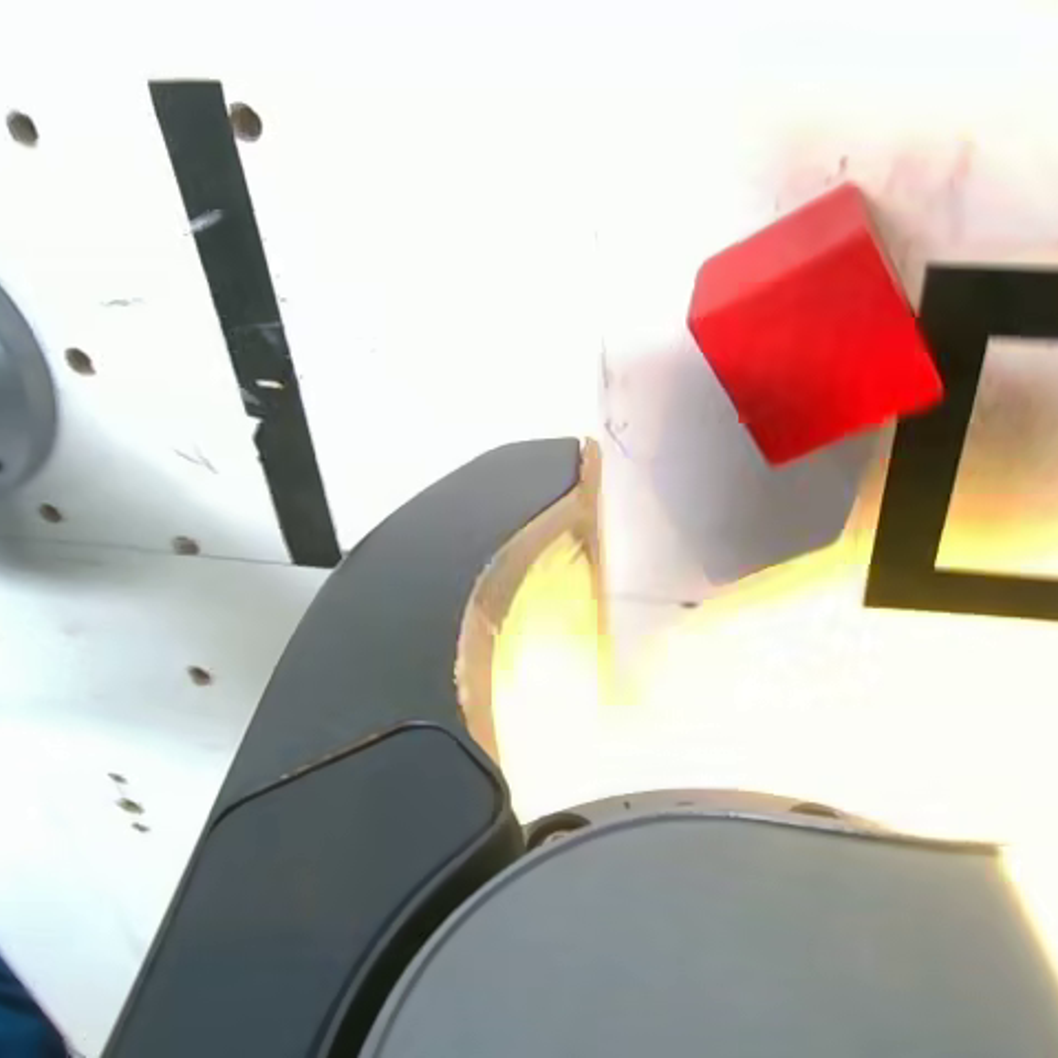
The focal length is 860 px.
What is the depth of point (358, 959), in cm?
5.8
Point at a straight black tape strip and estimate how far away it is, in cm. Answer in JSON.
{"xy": [192, 120], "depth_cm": 21.5}
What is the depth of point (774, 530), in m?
0.253
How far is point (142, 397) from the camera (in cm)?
26.7
